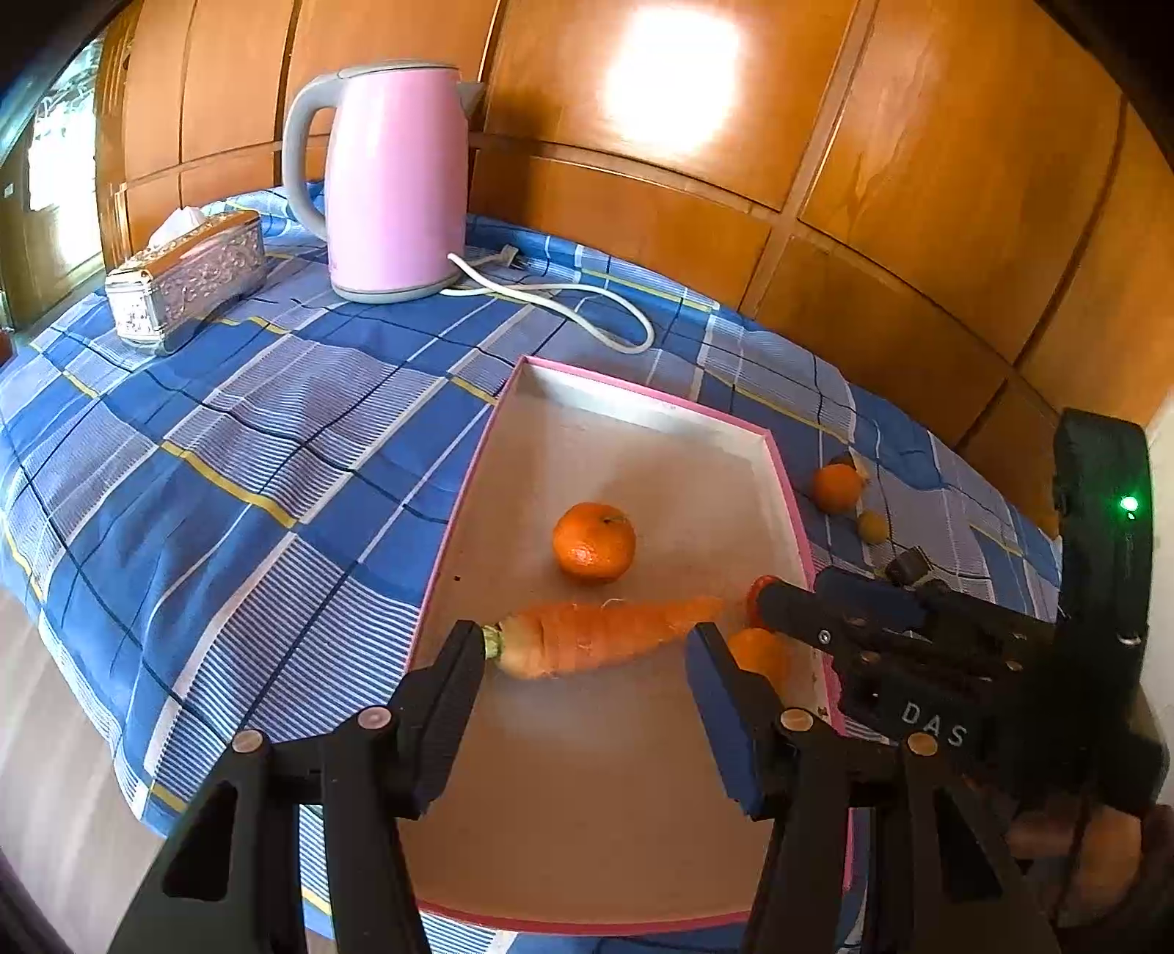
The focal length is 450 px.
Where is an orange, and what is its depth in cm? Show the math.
Location: (593, 538)
Endpoints: (553, 536), (634, 547)
Size in pixels = √((634 − 553)² + (547 − 536)²) = 82 px
Physical size ≈ 3.7 cm
Depth = focal length × physical size ÷ size in pixels = 450 × 3.7 ÷ 82 = 20.3 cm
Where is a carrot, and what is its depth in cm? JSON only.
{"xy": [556, 637], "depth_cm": 16.6}
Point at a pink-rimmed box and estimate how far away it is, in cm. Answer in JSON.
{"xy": [585, 813], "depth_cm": 14.8}
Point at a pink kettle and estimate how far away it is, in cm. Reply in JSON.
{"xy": [397, 153], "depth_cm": 26.7}
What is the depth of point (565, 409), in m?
0.305
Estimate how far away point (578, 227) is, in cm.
46.1
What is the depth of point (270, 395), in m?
0.258
